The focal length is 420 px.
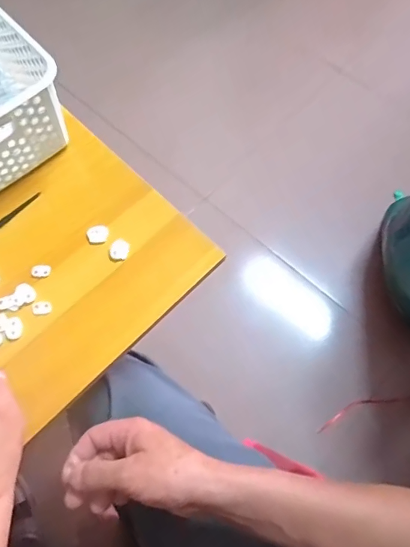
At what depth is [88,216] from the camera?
49.1 centimetres

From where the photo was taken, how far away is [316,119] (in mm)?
1033

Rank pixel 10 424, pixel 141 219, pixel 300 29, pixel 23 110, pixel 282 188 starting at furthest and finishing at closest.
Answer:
pixel 300 29
pixel 282 188
pixel 141 219
pixel 23 110
pixel 10 424

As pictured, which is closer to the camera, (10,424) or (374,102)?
(10,424)

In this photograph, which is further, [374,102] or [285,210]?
[285,210]

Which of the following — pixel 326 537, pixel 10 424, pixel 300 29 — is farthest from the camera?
pixel 300 29

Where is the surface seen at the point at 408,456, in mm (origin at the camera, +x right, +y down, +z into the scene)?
(409, 367, 838)

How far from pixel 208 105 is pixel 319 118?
0.336 meters

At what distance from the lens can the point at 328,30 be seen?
4.765 feet

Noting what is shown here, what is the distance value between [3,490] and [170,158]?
1100 mm

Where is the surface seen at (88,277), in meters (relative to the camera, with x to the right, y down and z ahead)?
(-0.127, 0.004, 0.468)

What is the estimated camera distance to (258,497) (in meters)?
0.337

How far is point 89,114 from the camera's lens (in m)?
1.082

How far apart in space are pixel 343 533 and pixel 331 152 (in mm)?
895

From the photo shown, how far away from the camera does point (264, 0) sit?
1454 millimetres

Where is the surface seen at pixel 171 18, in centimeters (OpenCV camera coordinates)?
(-11.3, -85.8, 143.9)

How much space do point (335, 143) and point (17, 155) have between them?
78.8cm

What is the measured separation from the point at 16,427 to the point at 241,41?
105.0 centimetres

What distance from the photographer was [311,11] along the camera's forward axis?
1444 millimetres

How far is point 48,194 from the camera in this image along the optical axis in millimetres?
500

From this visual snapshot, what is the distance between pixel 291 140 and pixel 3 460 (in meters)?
0.982

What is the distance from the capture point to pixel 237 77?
1123mm

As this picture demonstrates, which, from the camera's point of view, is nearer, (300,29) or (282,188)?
(282,188)
